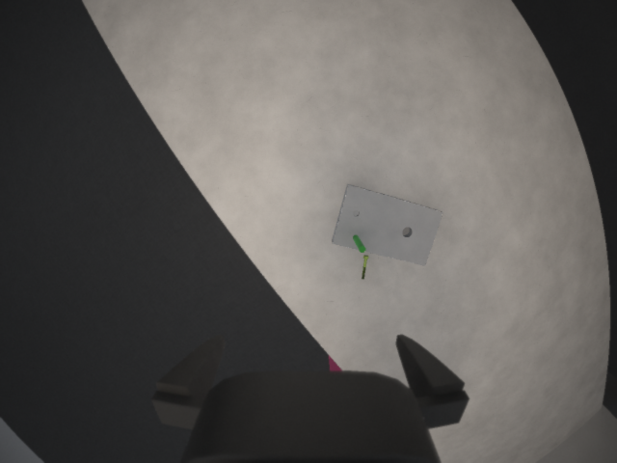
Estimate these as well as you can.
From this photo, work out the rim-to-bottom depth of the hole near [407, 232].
roughly 1.1 cm
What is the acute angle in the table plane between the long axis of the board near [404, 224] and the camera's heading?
roughly 77°
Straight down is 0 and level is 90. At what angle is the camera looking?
roughly 14°
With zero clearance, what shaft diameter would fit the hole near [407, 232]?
roughly 1.3 cm
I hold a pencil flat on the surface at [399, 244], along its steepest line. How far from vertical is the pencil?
roughly 90°
